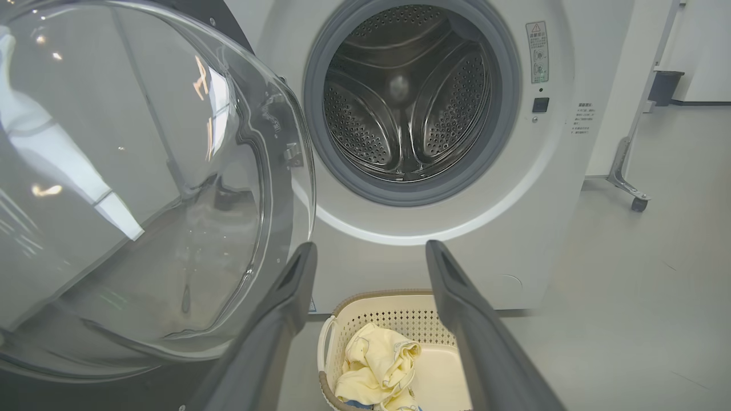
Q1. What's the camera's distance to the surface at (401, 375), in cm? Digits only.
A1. 44.9

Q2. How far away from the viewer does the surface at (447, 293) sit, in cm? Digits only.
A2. 8.4

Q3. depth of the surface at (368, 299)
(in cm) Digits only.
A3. 55.1

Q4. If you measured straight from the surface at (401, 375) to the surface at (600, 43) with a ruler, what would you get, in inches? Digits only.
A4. 22.4

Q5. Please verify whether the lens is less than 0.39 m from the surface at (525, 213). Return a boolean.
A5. False

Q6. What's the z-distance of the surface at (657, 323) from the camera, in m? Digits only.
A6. 0.603

